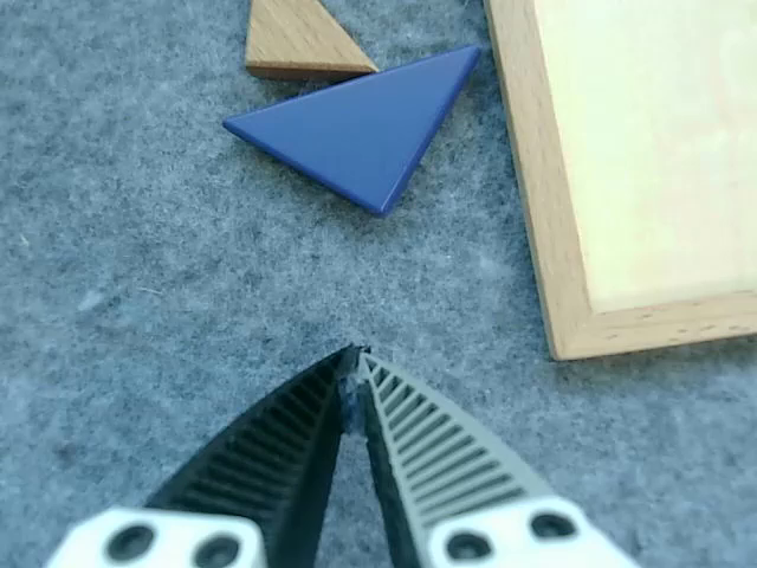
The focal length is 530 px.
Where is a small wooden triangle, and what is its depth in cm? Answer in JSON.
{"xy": [296, 40], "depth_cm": 13.2}
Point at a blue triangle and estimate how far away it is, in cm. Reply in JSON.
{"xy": [358, 135], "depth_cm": 12.7}
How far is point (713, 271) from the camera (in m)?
0.122
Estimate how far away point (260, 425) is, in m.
0.101
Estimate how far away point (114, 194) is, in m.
0.143
